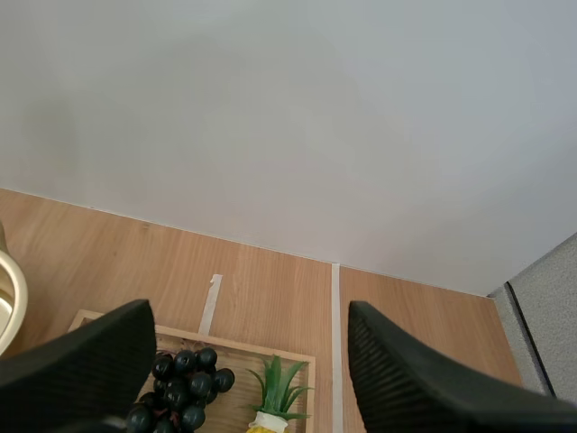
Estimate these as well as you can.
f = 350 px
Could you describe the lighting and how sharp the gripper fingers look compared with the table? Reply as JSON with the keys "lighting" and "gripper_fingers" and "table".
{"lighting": "soft and fairly even", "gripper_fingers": "dark and blurry", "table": "reasonably sharp"}
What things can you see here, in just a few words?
Dark grapes, a pineapple top, a wooden tray, part of a cream-coloured round container, a wooden table, tape strips, black gripper fingers
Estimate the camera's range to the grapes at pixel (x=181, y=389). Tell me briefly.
The camera is 0.308 m from the grapes at pixel (x=181, y=389).
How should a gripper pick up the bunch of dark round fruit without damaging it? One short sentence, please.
Close slowly and gently around the bunch, using only light pressure so nothing gets crushed or pulled off.
